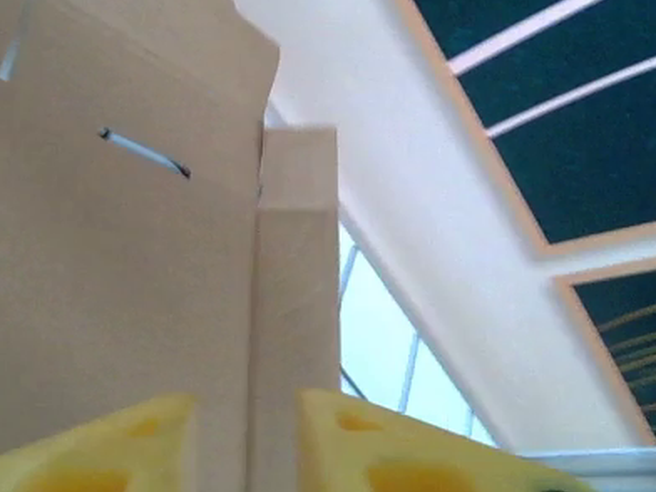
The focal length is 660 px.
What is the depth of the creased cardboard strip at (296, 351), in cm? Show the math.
Real span: about 4.6 cm
Opposite edges: (251, 350), (339, 352)
Span in pixels = sqrt((339 - 251)^2 + (352 - 350)^2) = 88 px
Distance = focal length * real span / span in pixels = 660 * 4.6 / 88 = 34.5 cm
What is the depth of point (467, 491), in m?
0.070
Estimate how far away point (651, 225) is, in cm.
44.9
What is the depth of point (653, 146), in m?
0.415
